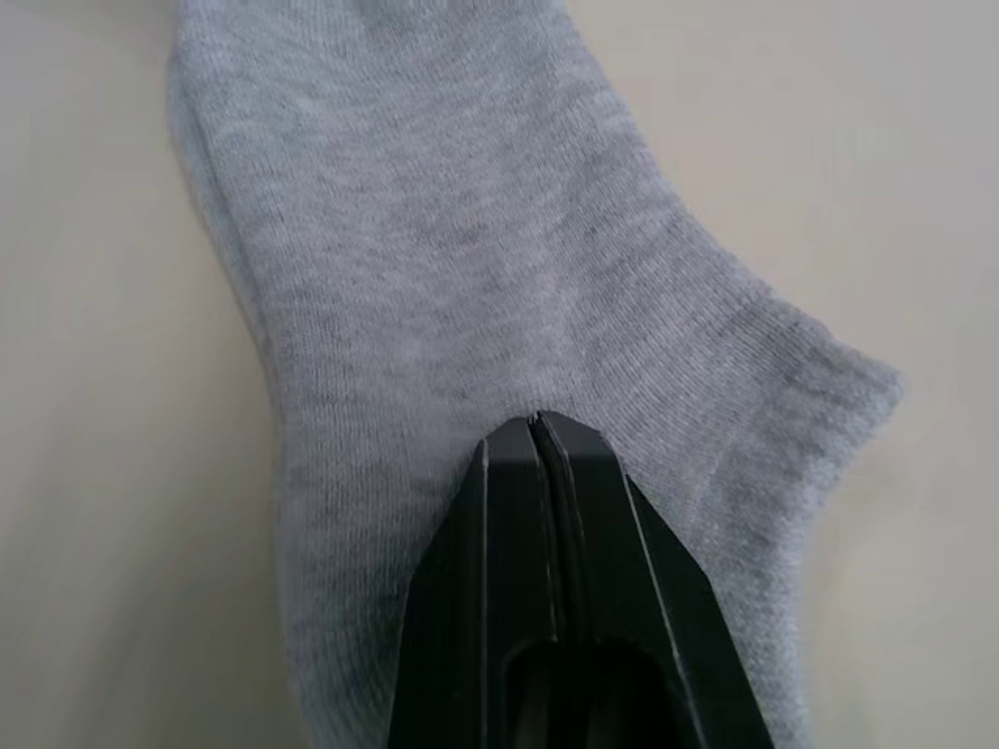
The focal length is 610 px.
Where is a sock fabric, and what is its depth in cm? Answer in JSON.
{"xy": [459, 248], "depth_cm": 10.6}
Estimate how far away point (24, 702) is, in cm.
8.4
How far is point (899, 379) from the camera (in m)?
0.08
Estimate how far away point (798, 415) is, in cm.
8.4
